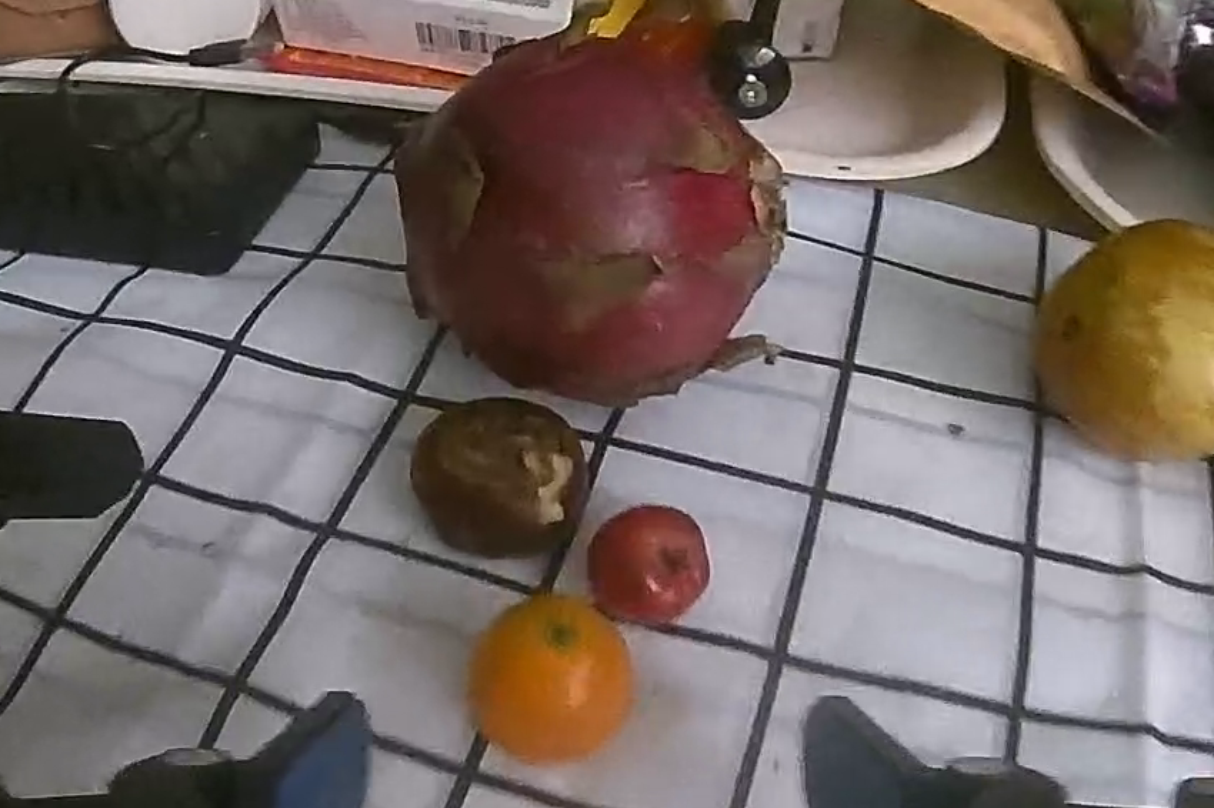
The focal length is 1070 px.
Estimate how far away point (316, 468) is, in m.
0.224
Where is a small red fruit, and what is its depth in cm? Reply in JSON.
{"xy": [649, 564], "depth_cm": 19.0}
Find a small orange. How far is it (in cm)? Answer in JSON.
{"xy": [553, 678], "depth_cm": 16.5}
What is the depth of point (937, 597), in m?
0.201
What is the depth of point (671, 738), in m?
0.183
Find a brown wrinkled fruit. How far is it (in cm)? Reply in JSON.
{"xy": [499, 478], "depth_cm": 20.1}
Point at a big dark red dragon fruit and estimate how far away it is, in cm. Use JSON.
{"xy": [596, 221], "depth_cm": 18.7}
